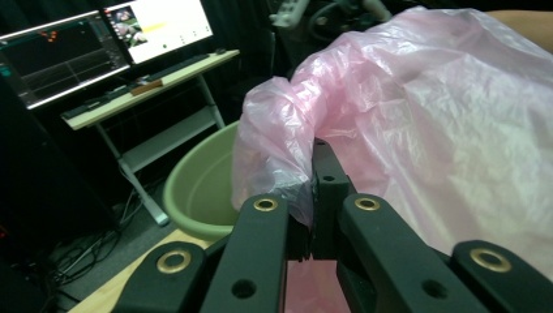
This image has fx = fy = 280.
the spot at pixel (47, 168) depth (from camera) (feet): 4.5
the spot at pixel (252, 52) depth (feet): 7.4
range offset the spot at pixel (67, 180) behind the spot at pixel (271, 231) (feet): 4.4
